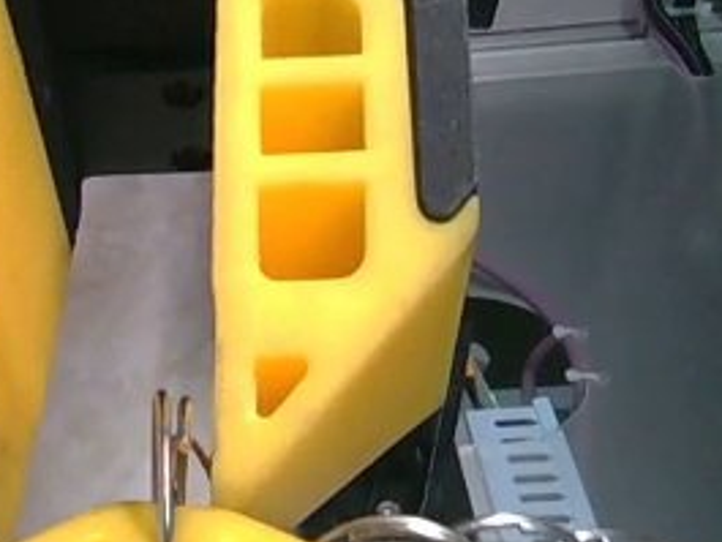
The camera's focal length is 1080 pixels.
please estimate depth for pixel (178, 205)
24.6 inches.
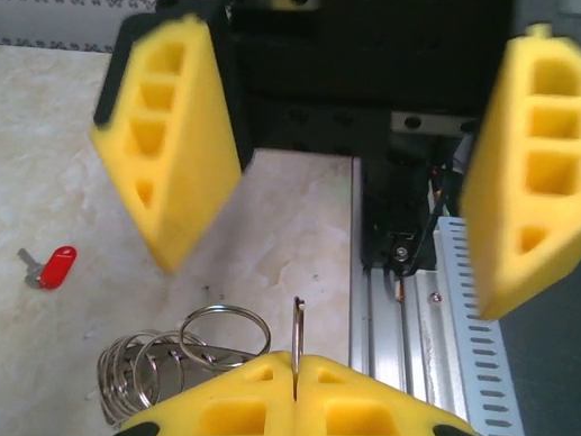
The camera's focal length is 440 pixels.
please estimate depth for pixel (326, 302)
15.4 inches.
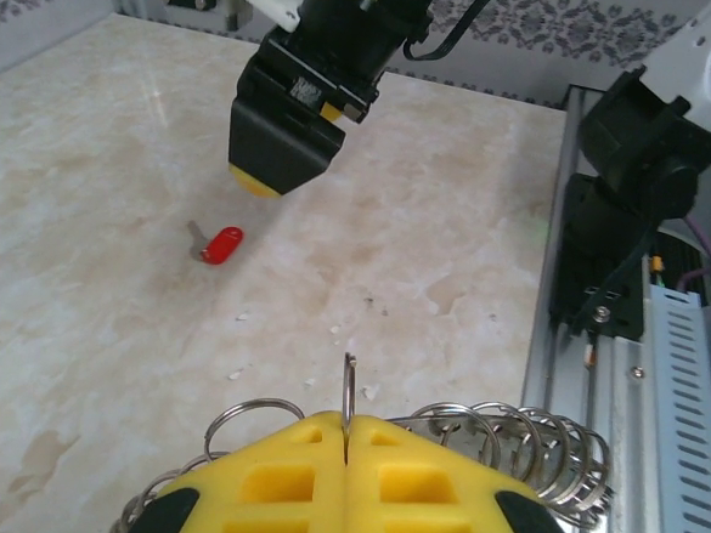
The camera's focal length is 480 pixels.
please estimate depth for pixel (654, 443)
12.7 inches.
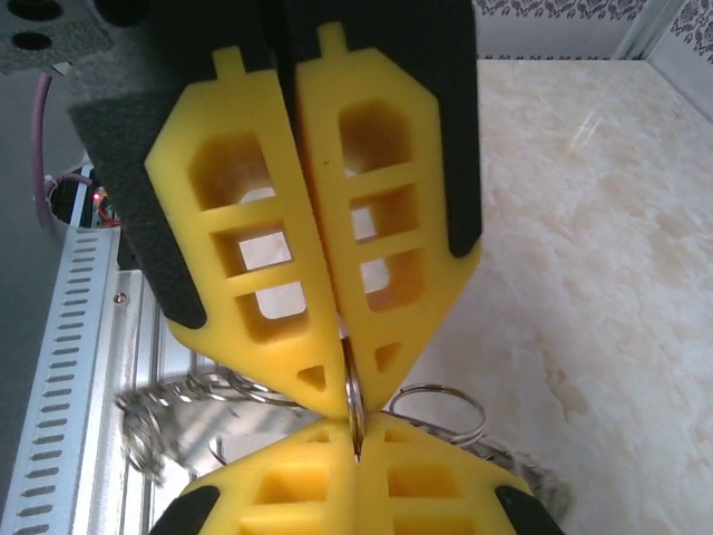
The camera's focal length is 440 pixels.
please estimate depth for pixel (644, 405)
14.3 inches.
